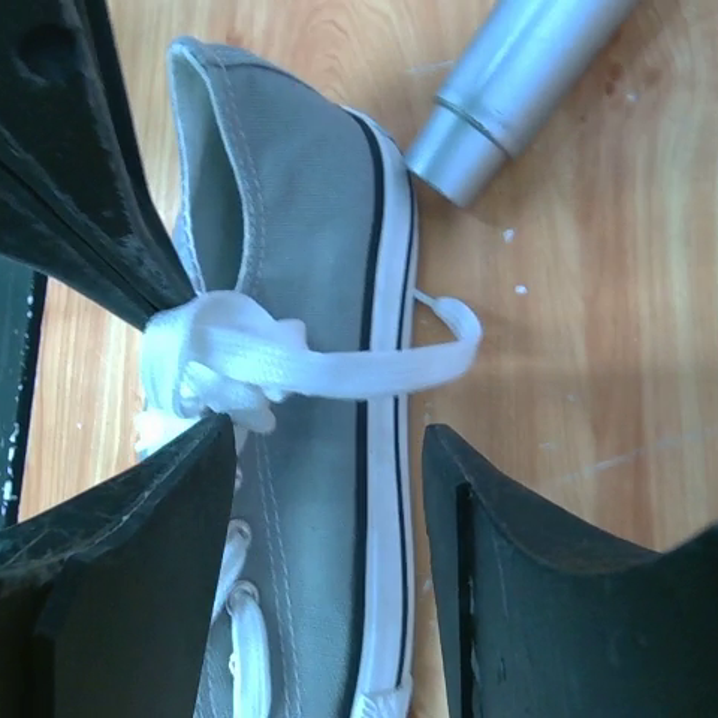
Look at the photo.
### Which side of the shoe, left or right in the camera view, faces away from the silver cylinder at pixel [540, 38]?
Left

### If the image's left-right axis were reversed, which side of the silver cylinder at pixel [540, 38] would the shoe be on: right or left?
Right

### If y counts upward from the bottom of the image, does max(y of the shoe, y of the silver cylinder at pixel [540, 38]) equal the y of the shoe?
No

